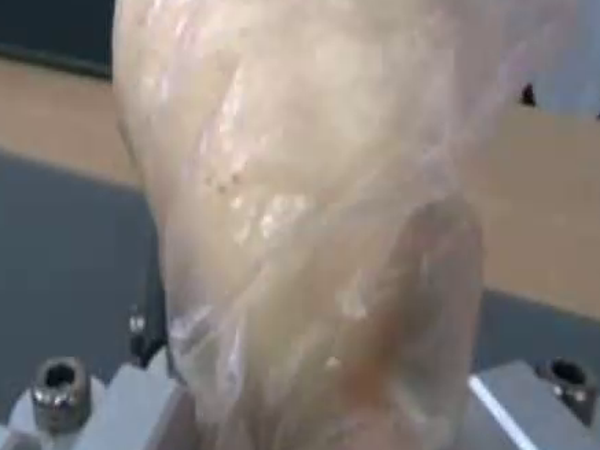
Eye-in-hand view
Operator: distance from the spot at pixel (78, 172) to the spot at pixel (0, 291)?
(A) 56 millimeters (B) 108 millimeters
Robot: B
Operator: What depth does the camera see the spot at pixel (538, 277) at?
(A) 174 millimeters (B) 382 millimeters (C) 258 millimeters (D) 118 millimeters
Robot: B
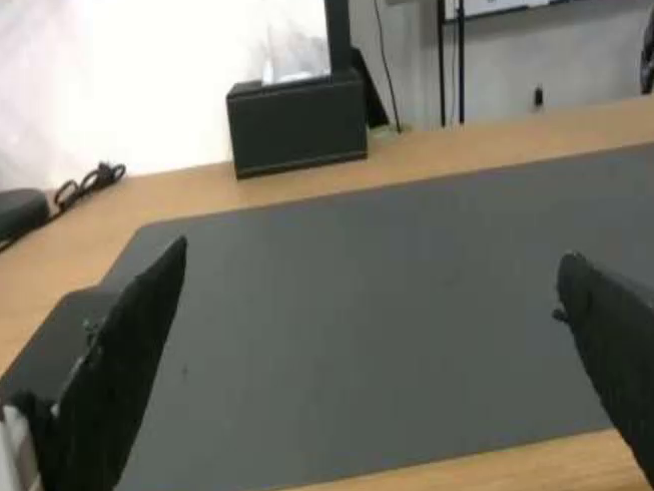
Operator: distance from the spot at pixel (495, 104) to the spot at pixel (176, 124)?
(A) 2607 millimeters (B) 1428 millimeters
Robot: A
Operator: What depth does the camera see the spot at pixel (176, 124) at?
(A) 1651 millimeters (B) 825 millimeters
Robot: B
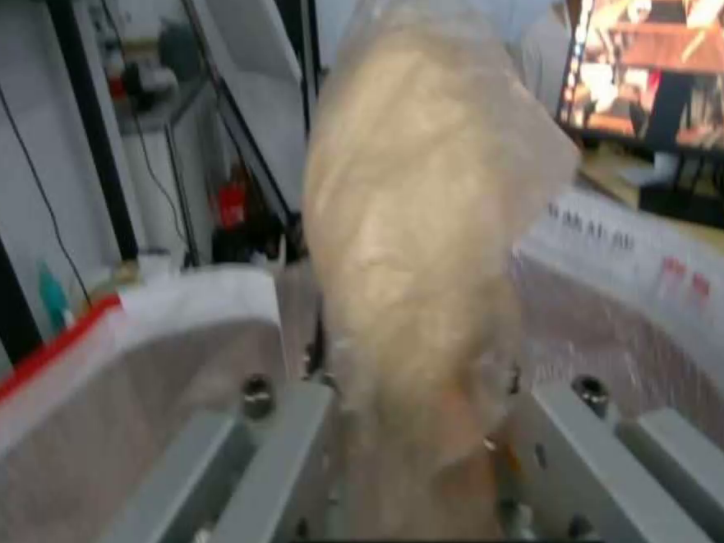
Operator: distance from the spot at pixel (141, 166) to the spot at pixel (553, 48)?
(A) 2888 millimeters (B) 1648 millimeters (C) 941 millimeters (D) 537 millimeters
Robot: B
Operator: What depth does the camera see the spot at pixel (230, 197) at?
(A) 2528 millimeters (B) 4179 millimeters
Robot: A
